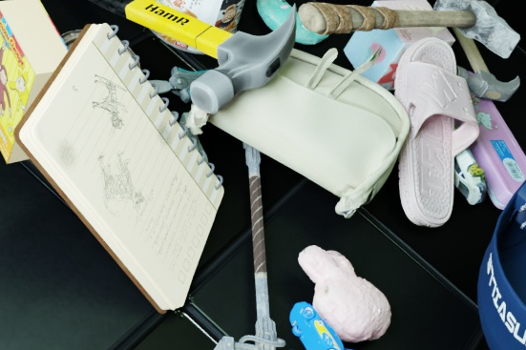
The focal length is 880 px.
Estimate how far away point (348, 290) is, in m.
0.818
